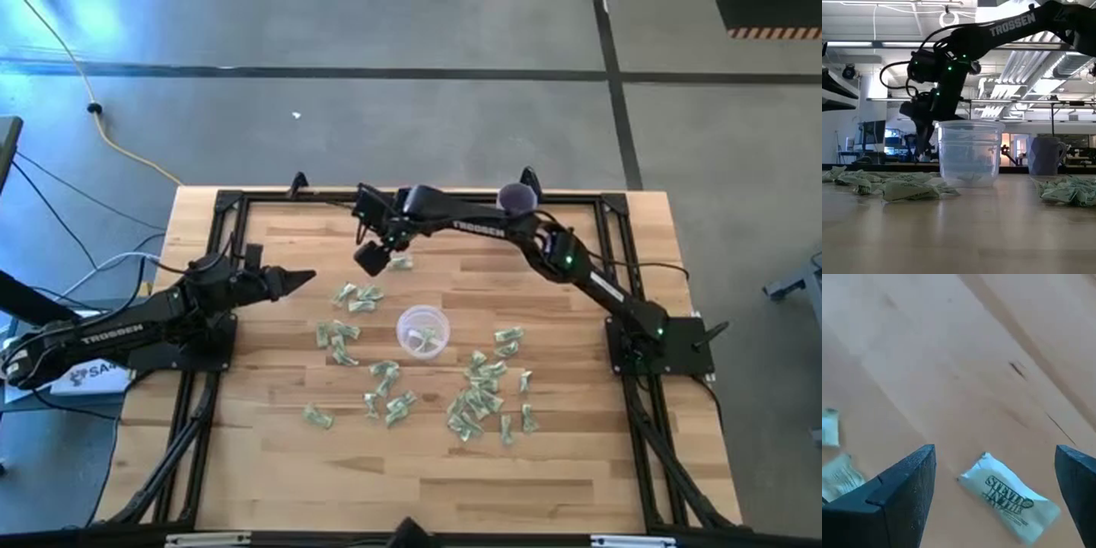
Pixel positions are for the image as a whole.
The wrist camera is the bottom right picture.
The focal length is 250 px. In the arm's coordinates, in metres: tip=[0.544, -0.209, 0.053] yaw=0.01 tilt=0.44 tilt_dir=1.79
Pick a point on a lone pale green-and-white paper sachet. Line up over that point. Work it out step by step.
Lone pale green-and-white paper sachet: at (1008, 497)
Where the gripper would land: (999, 445)
Error right in the picture ≈ 0.006 m
Error up in the picture ≈ -0.031 m
Picture right, in the arm's axes = (cos(yaw), sin(yaw)) = (cos(0.01), sin(0.01)) = (1.000, 0.010)
Picture up, in the arm's axes = (-sin(yaw), cos(yaw)) = (-0.010, 1.000)
Move = error right * picture right + error up * picture up = 0.006 * (1.000, 0.010) + (-0.031) * (-0.010, 1.000) = (0.006, -0.031) m
New position = tip + move = (0.544, -0.209) + (0.006, -0.031) = (0.550, -0.240) m
Distance to move = sqrt(0.006^2 + (-0.031)^2) = 0.032 m
Lined up to begin with (within 0.02 m)? 0.032 >= 0.02, so no
